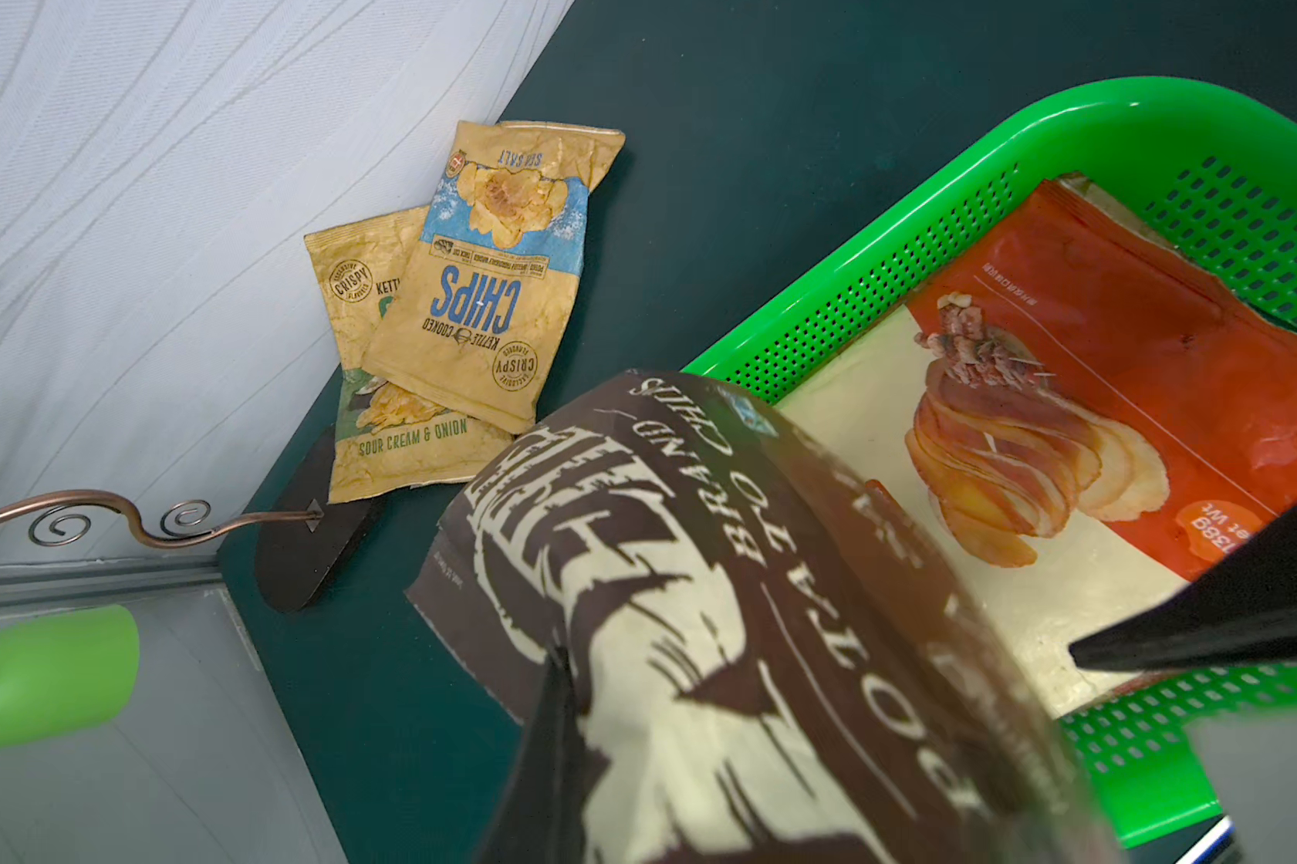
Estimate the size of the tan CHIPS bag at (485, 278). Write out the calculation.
Actual size: about 26.6 cm
Endpoints: (444, 404), (536, 123)
Apparent size = sqrt((536 - 444)^2 + (404 - 123)^2) = 296 px
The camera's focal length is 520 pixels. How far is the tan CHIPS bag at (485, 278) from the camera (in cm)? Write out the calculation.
Distance from the camera = focal length * actual size / apparent size = 520 * 26.6 / 296 = 46.7 cm
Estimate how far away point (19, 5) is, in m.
0.305
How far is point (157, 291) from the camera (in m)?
0.430
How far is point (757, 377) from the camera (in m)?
0.336
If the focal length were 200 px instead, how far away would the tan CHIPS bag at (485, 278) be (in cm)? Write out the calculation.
Distance from the camera = focal length * actual size / apparent size = 200 * 26.6 / 296 = 18.0 cm
